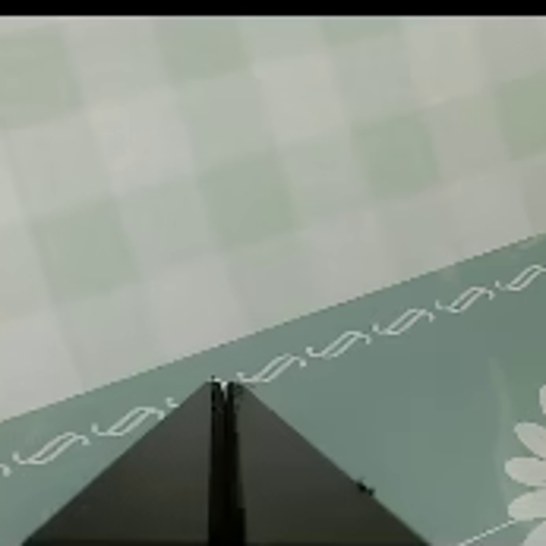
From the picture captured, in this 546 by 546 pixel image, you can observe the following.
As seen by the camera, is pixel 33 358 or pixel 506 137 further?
pixel 506 137

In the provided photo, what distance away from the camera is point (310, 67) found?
364 millimetres

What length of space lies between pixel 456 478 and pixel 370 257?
0.387 feet

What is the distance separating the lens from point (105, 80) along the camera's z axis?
1.101 ft

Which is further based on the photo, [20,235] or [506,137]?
[506,137]

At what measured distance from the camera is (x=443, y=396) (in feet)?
1.239

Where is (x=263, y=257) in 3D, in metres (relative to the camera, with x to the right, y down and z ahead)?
(-0.004, -0.007, 0.354)

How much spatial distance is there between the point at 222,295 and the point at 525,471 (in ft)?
0.594

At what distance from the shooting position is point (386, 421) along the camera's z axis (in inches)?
14.51

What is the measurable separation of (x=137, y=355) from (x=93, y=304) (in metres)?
0.030

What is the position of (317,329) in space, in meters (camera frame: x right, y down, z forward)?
(0.021, 0.027, 0.360)

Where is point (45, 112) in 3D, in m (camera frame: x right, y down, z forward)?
(-0.099, -0.070, 0.328)

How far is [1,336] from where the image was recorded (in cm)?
31.9

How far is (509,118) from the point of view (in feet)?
1.293

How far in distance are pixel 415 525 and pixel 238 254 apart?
6.26 inches

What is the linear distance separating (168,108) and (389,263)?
0.128m

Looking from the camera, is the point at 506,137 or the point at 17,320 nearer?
the point at 17,320

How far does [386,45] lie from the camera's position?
0.375 m

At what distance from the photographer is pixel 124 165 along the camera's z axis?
33.7 centimetres

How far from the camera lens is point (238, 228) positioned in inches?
13.82

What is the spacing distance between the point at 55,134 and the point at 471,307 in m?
0.217
